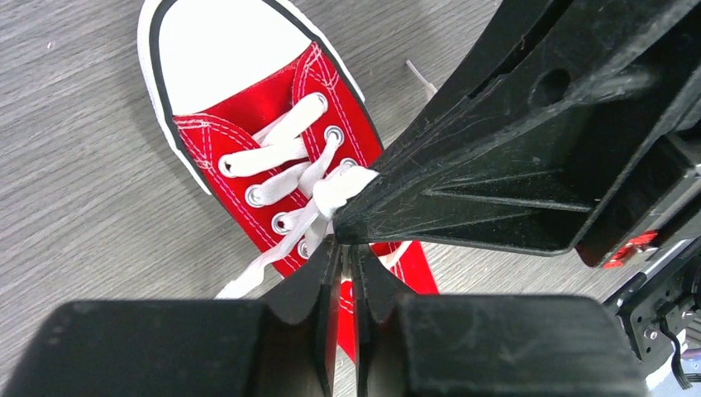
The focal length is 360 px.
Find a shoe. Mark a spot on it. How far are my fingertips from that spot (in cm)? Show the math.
Where the fingertips would meet: at (342, 243), depth: about 14.9 cm
Shoe: at (254, 91), depth: about 14.8 cm
Ahead = object depth - fingertip depth = 14.8 - 14.9 = -0.1 cm
Right of the fingertips: about -3.7 cm
Down from the fingertips: about -6.3 cm
Total distance = sqrt(ahead^2 + right^2 + down^2) = sqrt((-0.1)^2 + (-3.7)^2 + (-6.3)^2) = 7.3 cm
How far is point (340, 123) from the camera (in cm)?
16.2
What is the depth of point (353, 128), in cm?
16.7
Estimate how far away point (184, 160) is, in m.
0.154
